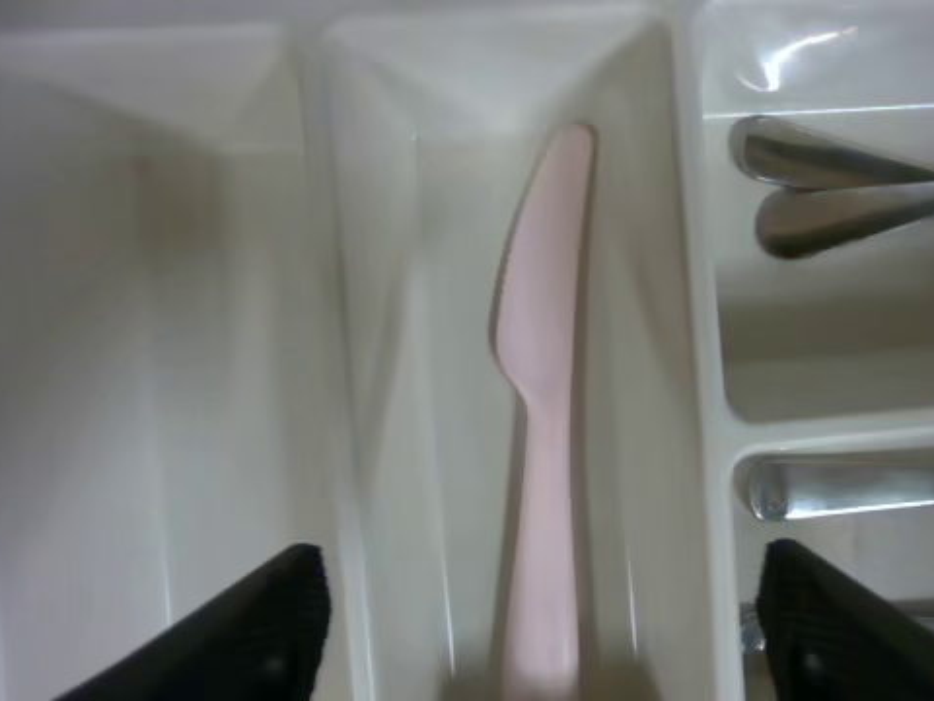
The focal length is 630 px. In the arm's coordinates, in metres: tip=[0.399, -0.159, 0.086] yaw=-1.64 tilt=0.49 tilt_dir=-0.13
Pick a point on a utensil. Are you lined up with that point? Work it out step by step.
Utensil: at (536, 318)
Where the gripper would land: (536, 479)
Offset right in the picture ≈ -0.001 m
Offset up in the picture ≈ 0.046 m
Picture right, in the arm's axes = (cos(yaw), sin(yaw)) = (cos(-1.64), sin(-1.64)) = (-0.069, -0.998)
Picture up, in the arm's axes = (-sin(yaw), cos(yaw)) = (0.998, -0.069)
Move = offset right × picture right + offset up × picture up = -0.001 × (-0.069, -0.998) + 0.046 × (0.998, -0.069) = (0.046, -0.002) m
Goal = tip + move = (0.399, -0.159) + (0.046, -0.002) = (0.445, -0.161) m
Length of the move = √(0.046² + (-0.002)²) = 0.046 m
Lined up (within 0.02 m)? 0.046 ≥ 0.02, so no
